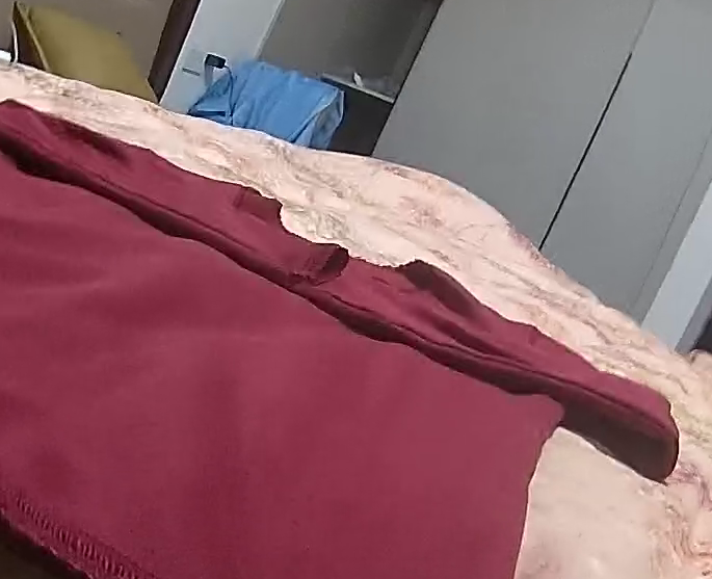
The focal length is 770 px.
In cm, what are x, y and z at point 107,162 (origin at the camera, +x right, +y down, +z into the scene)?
(-16.0, -8.8, 49.2)

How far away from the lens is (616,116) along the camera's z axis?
115.78 inches

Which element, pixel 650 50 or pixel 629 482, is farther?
pixel 650 50

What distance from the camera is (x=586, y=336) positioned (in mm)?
1046

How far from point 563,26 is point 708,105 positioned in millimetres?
658

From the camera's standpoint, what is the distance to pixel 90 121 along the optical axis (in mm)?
897

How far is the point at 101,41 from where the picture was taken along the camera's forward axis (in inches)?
76.78

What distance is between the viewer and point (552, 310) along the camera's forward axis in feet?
3.512

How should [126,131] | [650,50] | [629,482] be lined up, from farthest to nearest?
[650,50] > [126,131] > [629,482]

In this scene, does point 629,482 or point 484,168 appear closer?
point 629,482

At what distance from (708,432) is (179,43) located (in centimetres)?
218.8

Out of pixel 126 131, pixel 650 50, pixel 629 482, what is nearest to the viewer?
pixel 629 482

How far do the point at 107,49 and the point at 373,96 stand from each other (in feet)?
5.443

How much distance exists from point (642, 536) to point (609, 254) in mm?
2807

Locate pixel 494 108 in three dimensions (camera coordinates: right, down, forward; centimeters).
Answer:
(56.6, -75.8, 313.4)

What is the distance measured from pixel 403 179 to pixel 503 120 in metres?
1.474

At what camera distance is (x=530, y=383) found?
423mm

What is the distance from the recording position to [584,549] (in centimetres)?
25.9

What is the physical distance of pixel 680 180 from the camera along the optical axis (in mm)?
2851

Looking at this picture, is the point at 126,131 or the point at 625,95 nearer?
the point at 126,131

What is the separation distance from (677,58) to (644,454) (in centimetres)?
288.3

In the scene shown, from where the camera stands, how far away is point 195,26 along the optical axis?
2.794m

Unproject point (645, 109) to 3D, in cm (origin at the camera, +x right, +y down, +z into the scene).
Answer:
(113.7, -75.0, 289.8)
